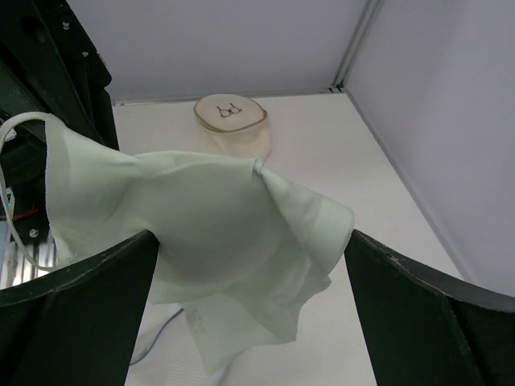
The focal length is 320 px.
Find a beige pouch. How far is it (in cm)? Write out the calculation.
Location: (233, 121)
Endpoints: (199, 126), (269, 126)
Apparent size = 269 - 199 = 70 px
Real size ≈ 15.7 cm
Distance from the camera = focal length * real size / apparent size = 320 * 15.7 / 70 = 71.8 cm
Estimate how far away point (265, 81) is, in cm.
88.0
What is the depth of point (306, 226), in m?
0.134
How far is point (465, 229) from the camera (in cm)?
63.0
